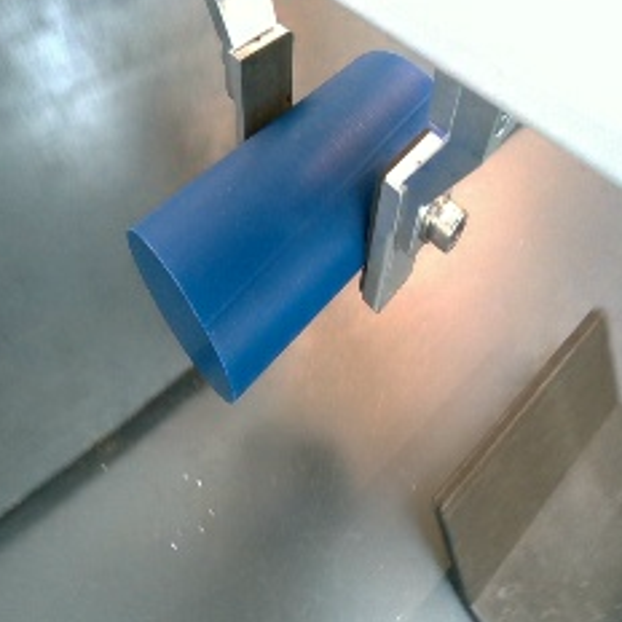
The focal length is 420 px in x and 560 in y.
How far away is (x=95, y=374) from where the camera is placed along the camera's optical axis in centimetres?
20.5

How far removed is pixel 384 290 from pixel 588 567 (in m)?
0.136

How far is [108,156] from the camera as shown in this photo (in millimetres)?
206

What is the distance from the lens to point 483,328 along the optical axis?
0.826ft

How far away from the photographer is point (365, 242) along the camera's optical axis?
0.453ft

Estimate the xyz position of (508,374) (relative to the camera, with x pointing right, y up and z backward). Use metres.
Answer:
(0.109, -0.026, -0.237)

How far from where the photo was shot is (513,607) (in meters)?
0.178

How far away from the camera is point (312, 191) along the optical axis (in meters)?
0.131

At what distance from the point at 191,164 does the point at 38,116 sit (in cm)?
7.4

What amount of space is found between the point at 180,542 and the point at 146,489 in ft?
0.092

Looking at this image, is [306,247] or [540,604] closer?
[306,247]

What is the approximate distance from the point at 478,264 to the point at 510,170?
0.083 meters

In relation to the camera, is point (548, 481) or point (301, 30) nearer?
point (548, 481)

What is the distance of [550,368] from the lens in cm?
19.7

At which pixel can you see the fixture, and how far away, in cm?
[534, 508], 19.5 cm

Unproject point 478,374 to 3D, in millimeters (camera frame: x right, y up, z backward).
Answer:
(93, -26, -237)

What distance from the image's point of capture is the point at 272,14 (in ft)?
0.488
